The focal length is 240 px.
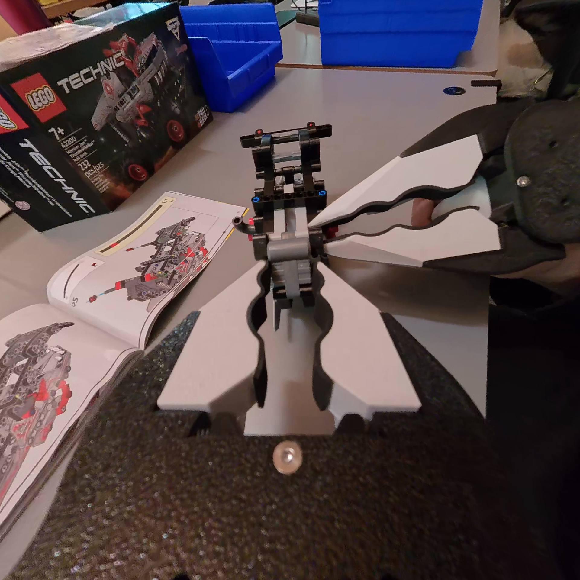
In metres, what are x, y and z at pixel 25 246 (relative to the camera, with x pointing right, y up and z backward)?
(-0.323, 0.053, -0.296)

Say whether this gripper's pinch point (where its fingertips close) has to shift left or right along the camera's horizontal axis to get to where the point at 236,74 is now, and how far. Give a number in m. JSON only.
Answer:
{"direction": "left", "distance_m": 0.091}

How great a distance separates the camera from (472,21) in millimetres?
414

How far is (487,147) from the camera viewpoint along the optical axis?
0.434 ft

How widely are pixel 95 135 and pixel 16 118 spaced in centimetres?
6.4

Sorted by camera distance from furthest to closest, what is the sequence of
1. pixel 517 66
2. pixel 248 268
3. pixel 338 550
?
pixel 517 66 > pixel 248 268 > pixel 338 550

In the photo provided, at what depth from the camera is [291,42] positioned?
2.167 ft

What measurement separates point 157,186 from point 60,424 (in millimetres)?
297

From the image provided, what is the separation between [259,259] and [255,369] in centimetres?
8.5

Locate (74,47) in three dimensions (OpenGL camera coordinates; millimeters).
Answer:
(-215, 242, -243)

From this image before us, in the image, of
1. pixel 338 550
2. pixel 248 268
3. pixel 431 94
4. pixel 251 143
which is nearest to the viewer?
pixel 338 550

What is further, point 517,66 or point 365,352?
point 517,66

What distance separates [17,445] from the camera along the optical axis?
169mm

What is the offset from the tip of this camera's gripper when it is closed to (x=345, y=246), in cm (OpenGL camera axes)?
(3.3, 1.2, 0.8)

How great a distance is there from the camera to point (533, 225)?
0.127 meters

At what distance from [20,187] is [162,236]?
0.511ft

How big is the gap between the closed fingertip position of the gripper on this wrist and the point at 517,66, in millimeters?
1176

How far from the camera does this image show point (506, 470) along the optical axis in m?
0.171

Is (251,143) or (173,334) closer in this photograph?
(173,334)

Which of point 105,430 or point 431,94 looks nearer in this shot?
point 105,430

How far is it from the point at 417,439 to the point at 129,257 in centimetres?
29.4

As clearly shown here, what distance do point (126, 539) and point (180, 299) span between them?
0.698ft

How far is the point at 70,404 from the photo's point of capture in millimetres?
180

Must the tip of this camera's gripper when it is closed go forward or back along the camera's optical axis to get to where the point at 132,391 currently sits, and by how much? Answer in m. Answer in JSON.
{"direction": "back", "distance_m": 0.086}

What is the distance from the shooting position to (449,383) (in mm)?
69

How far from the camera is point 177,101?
1.194 ft

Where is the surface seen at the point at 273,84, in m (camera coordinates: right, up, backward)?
(-0.034, 0.431, -0.510)
